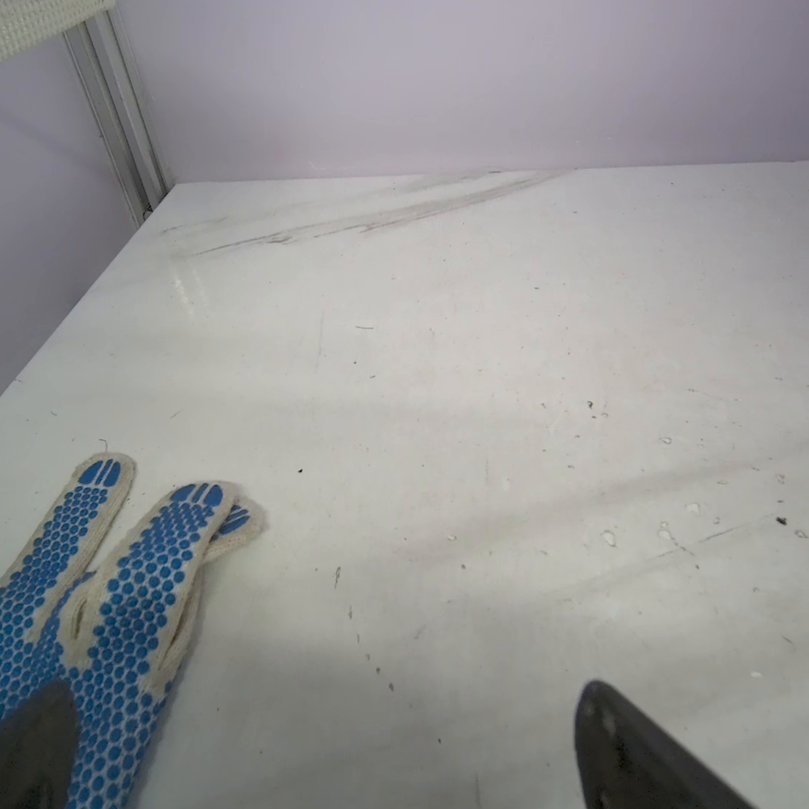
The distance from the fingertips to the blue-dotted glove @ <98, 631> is ten centimetres.
